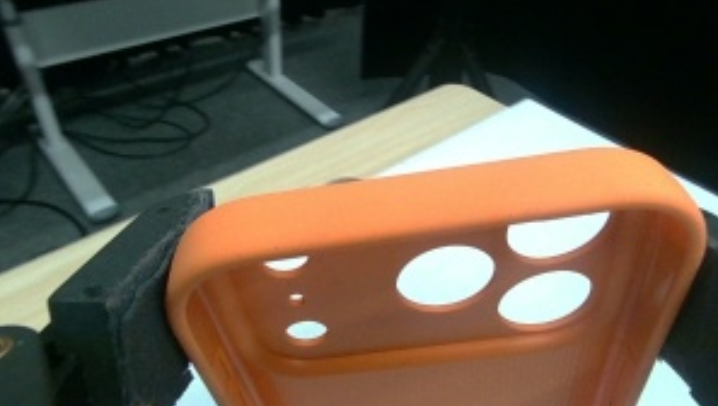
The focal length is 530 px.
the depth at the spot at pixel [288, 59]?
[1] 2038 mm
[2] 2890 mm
[1]
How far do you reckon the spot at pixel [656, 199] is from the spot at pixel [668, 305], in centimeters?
2.0 cm
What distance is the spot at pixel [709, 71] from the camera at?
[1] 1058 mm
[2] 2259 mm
[1]
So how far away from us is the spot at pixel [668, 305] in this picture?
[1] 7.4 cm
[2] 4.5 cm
[1]
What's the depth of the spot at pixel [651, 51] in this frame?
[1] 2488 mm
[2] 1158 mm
[2]
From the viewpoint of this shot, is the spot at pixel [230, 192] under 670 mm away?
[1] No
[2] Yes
[2]
